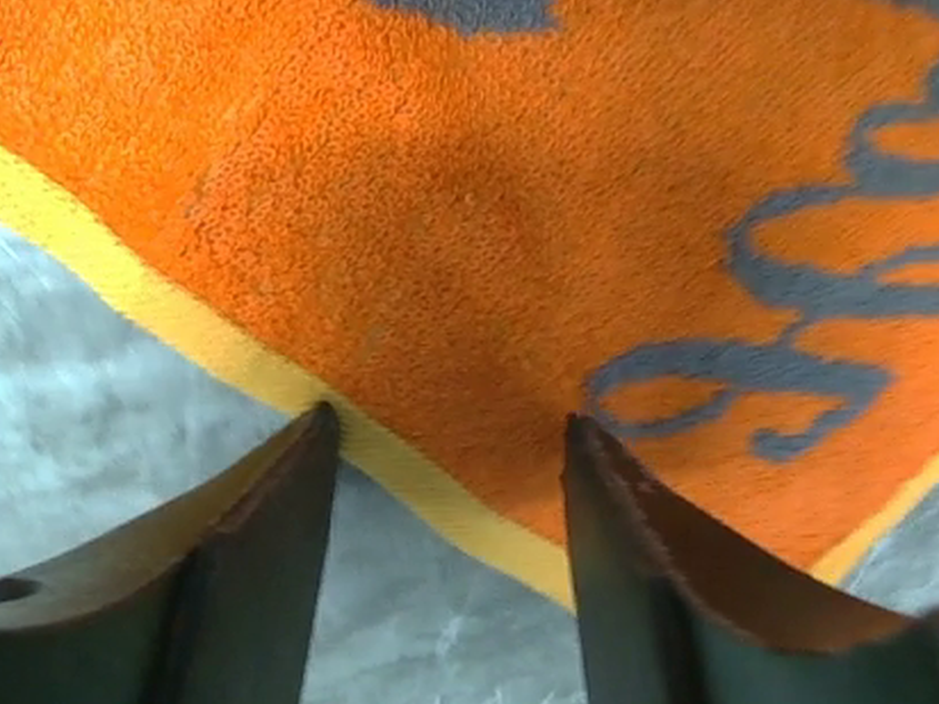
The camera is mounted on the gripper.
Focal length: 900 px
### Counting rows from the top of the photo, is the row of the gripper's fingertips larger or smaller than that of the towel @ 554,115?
larger

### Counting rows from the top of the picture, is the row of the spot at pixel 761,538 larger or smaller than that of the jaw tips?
larger

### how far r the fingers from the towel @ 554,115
about 55 millimeters

